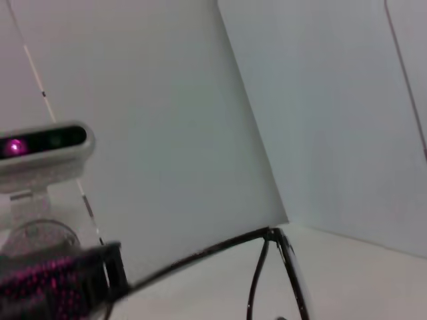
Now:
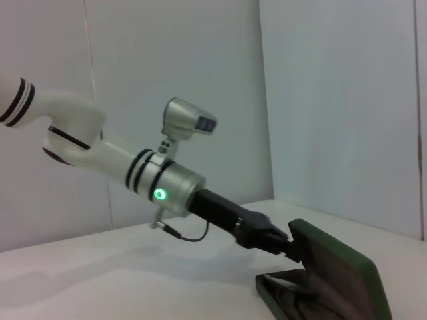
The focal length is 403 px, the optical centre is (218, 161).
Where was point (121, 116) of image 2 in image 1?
[108, 177]
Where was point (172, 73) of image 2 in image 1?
[151, 118]
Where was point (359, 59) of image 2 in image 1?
[343, 69]
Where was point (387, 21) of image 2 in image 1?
[364, 24]
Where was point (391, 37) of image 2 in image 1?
[372, 42]
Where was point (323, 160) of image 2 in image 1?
[333, 180]
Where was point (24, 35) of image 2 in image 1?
out of view
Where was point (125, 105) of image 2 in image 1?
[109, 165]
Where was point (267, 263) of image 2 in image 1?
out of view
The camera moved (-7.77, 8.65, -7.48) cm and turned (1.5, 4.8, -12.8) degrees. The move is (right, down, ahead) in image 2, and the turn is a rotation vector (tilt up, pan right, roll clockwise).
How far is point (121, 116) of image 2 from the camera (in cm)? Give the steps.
Same point in image 1: (108, 177)
Lens distortion: small
Corrected for the turn = (108, 177) rotated by (-1.5, -4.8, 12.8) degrees = (69, 159)
Disparity in x = 69 - 121 = -52 px
Pixels from centre = 69 - 218 = -149 px
Depth = (focal length · move right - pixels from centre · move ahead) / disparity = (403 · (-7.77) - (-149) · (-7.48)) / (-52) = (-3131.31 - 1114.52) / (-52) = -4245.83 / (-52) = 81.7 cm
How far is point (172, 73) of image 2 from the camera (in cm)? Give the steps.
Same point in image 1: (151, 118)
Lens distortion: small
Corrected for the turn = (151, 118) rotated by (-1.5, -4.8, 12.8) degrees = (127, 110)
Disparity in x = 127 - 172 = -45 px
Pixels from centre = 127 - 218 = -91 px
Depth = (focal length · move right - pixels from centre · move ahead) / disparity = (403 · (-7.77) - (-91) · (-7.48)) / (-45) = (-3131.31 - 680.68) / (-45) = -3811.99 / (-45) = 84.7 cm
